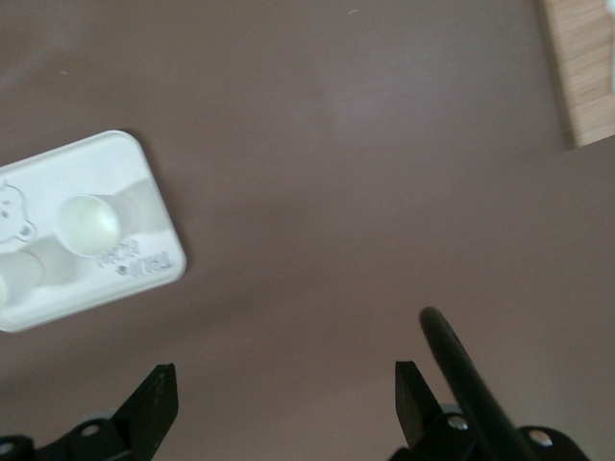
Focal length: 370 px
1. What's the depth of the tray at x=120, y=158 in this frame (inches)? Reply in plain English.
Measured from the camera, the tray at x=120, y=158 is 19.8 inches away.
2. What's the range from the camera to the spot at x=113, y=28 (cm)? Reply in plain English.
The camera sees the spot at x=113, y=28 at a depth of 47.1 centimetres.
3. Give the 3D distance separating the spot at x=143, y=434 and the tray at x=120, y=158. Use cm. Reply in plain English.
The distance separating the spot at x=143, y=434 and the tray at x=120, y=158 is roughly 46.5 centimetres.
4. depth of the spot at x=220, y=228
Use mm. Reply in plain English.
The depth of the spot at x=220, y=228 is 528 millimetres.
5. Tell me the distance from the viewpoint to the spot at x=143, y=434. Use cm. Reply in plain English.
From the viewpoint of this photo, the spot at x=143, y=434 is 11.9 centimetres away.
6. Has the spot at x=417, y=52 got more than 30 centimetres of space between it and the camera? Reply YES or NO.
YES
